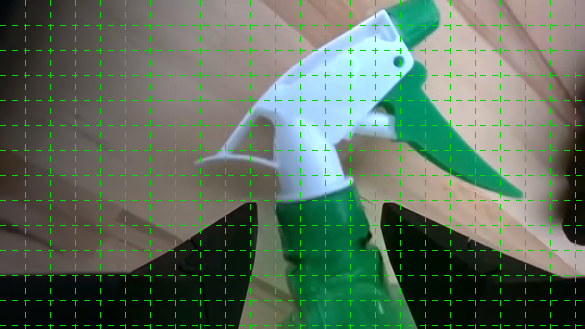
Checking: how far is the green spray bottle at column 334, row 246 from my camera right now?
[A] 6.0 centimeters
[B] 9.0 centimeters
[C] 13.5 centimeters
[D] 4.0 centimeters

B

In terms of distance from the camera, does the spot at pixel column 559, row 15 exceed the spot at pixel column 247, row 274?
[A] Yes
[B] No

A

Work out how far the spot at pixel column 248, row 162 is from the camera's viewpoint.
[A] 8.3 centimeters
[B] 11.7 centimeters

B

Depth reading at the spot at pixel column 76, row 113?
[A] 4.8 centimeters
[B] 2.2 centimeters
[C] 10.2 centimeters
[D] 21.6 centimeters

C

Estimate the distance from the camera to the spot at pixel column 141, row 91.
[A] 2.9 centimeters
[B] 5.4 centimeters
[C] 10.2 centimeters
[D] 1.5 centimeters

C

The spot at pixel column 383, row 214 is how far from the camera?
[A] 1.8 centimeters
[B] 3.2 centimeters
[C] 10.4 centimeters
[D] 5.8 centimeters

C

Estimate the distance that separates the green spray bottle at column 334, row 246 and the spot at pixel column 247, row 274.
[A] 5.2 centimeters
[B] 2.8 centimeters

B

